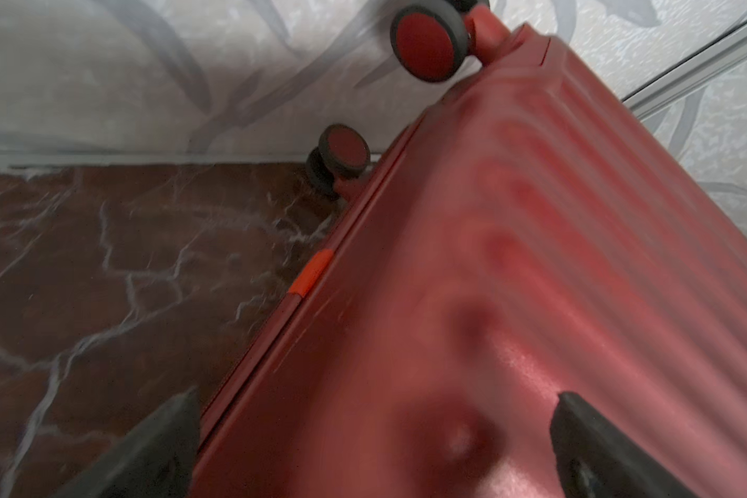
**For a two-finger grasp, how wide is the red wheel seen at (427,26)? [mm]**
Just about 54 millimeters.

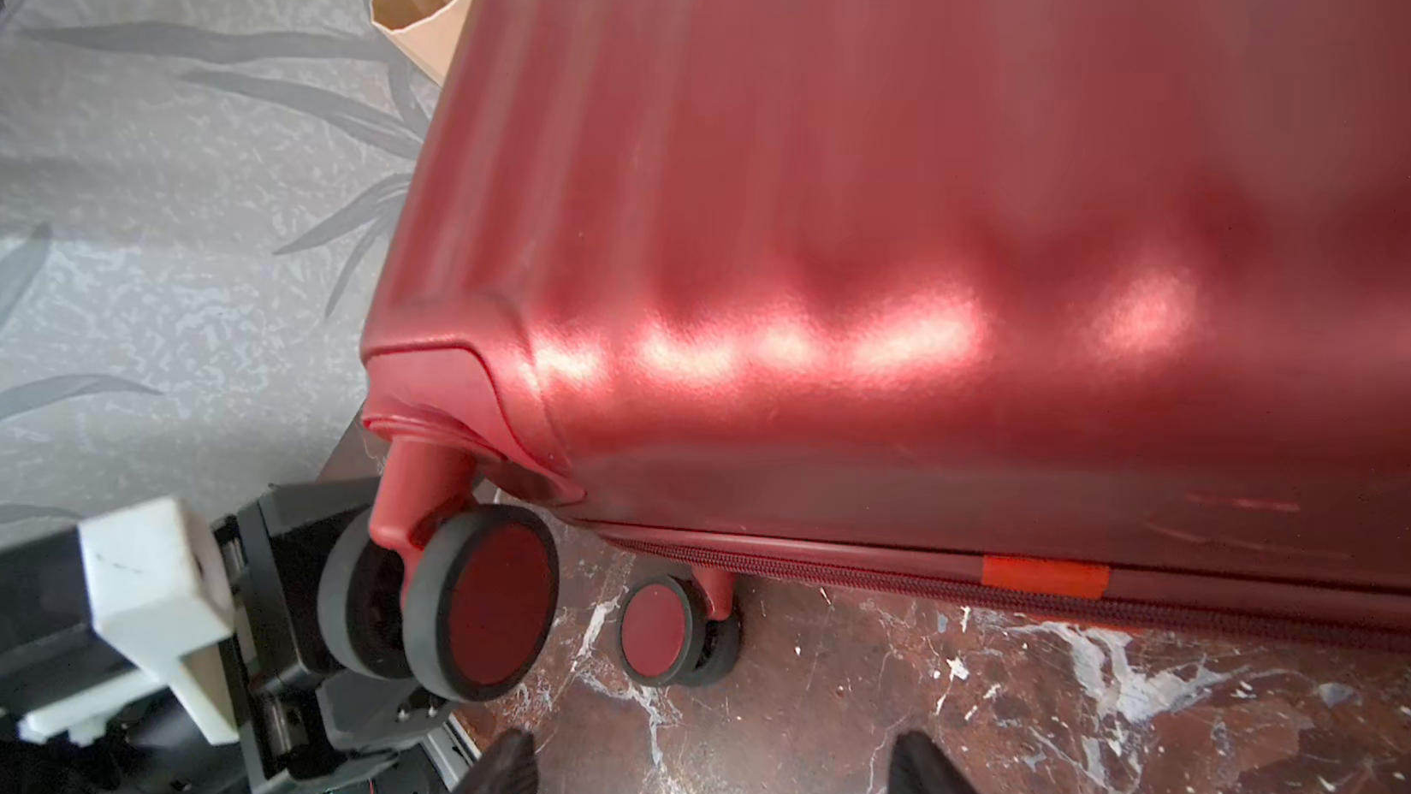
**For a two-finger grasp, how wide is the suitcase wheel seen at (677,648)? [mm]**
Just about 69 millimeters.

